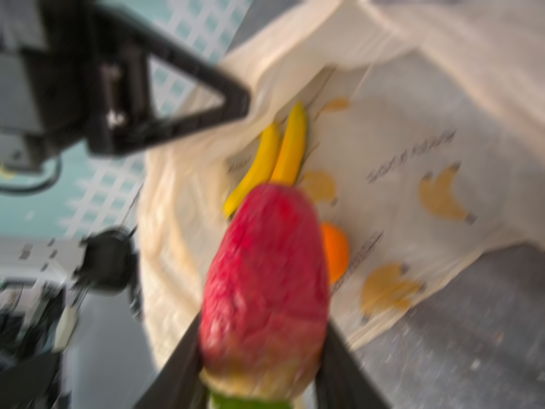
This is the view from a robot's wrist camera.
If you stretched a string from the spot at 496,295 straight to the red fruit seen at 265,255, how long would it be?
20.4 centimeters.
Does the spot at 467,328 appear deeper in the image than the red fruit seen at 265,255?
Yep.
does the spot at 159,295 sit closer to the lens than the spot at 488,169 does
Yep.
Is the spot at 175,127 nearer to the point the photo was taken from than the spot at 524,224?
Yep.
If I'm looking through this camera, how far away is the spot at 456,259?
19.8 centimeters.
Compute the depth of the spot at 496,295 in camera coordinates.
18.0 centimeters.
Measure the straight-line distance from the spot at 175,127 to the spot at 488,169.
24.8 centimeters.
